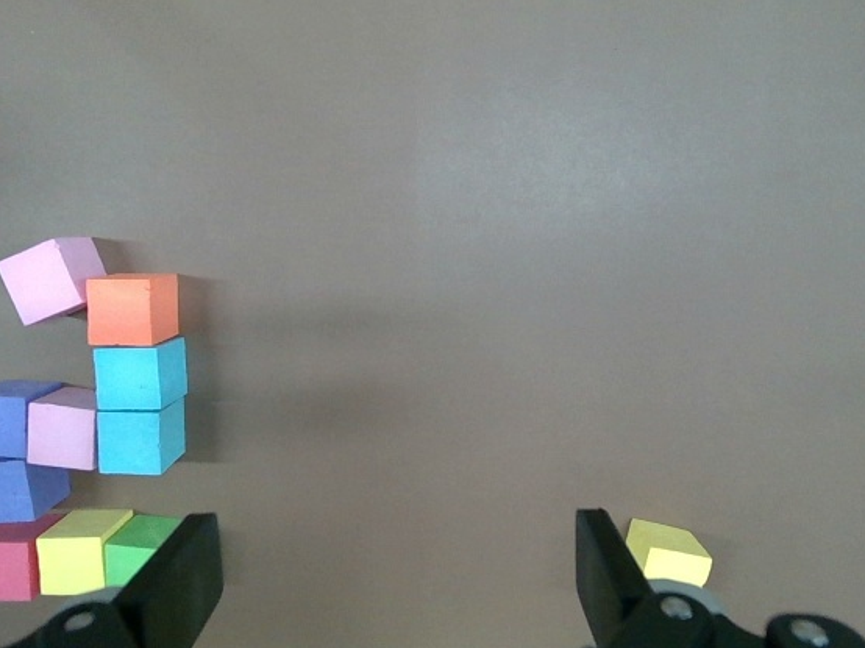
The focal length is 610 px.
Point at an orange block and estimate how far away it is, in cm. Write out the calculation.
Pixel: (131, 306)
Edge pixels: (132, 274), (132, 345)
Span in pixels = 345 - 274 = 71 px
Actual span ≈ 6.6 cm
Depth = focal length × actual span / span in pixels = 610 × 6.6 / 71 = 56.7 cm
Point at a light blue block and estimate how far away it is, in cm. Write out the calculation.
Pixel: (135, 377)
Edge pixels: (139, 347), (143, 409)
Span in pixels = √((143 - 139)² + (409 - 347)²) = 62 px
Actual span ≈ 5.9 cm
Depth = focal length × actual span / span in pixels = 610 × 5.9 / 62 = 58.0 cm
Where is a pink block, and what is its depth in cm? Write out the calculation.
Pixel: (46, 275)
Edge pixels: (40, 243), (70, 312)
Span in pixels = √((70 - 40)² + (312 - 243)²) = 75 px
Actual span ≈ 6.6 cm
Depth = focal length × actual span / span in pixels = 610 × 6.6 / 75 = 53.7 cm
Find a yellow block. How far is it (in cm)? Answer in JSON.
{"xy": [69, 548], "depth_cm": 57.9}
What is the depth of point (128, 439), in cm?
56.3
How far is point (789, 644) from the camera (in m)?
0.094
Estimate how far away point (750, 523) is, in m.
0.630
